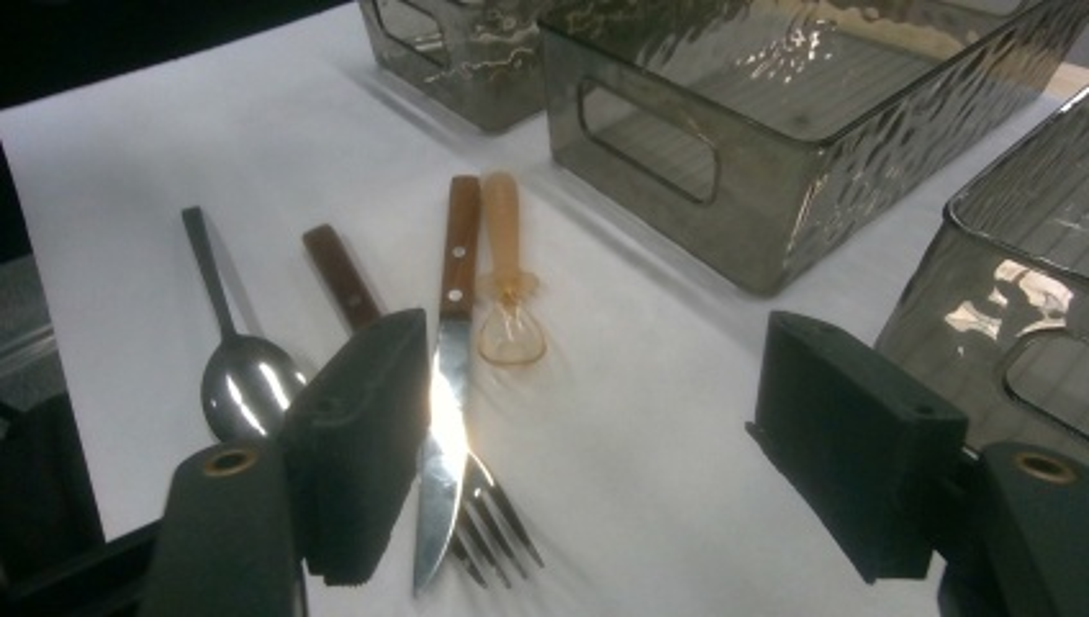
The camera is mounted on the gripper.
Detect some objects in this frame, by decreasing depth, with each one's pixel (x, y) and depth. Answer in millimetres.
1. transparent gray plastic bin: [479, 60], 302 mm
2. metal spoon: [247, 386], 214 mm
3. knife with wooden handle: [445, 448], 197 mm
4. transparent gray plastic bin: [756, 137], 192 mm
5. fork with wooden handle: [486, 510], 185 mm
6. transparent gray plastic bin: [992, 317], 155 mm

